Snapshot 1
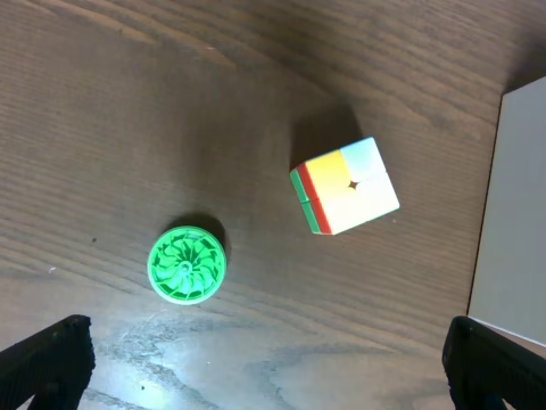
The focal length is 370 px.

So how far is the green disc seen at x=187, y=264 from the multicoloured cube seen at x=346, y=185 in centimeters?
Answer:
11.4
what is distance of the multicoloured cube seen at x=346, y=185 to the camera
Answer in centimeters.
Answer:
23.4
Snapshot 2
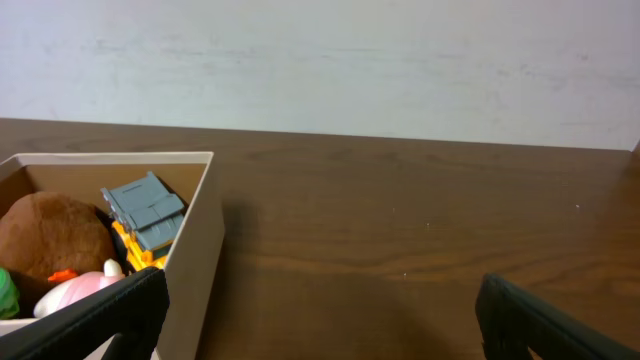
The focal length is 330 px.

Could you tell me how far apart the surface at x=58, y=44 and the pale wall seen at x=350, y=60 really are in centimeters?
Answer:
49.7
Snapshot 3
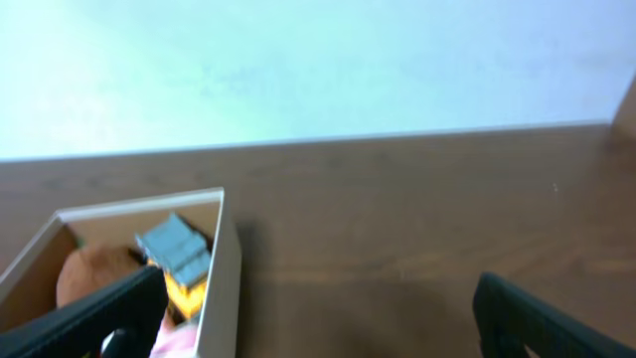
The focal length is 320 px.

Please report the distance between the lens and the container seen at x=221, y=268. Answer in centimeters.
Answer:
29.5
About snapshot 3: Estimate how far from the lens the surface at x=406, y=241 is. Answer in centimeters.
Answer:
41.2
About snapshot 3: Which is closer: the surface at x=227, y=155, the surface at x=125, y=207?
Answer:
surface at x=125, y=207
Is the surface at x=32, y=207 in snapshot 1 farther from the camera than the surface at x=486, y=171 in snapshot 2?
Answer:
No.
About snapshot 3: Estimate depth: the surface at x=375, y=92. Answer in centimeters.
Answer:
59.0
